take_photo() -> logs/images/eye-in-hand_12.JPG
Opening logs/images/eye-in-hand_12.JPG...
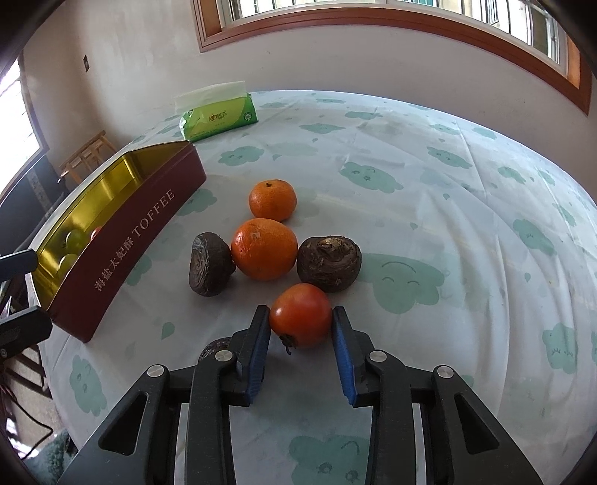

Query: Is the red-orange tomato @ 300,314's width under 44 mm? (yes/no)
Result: Yes.
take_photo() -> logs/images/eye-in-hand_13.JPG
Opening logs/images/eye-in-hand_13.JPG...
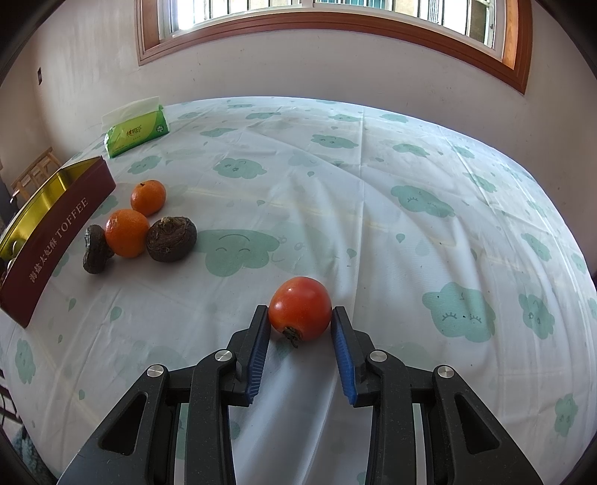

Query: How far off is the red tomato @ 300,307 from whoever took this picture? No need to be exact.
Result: 104 mm.
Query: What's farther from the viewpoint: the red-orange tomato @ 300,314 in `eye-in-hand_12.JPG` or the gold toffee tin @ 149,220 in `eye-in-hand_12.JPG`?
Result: The gold toffee tin.
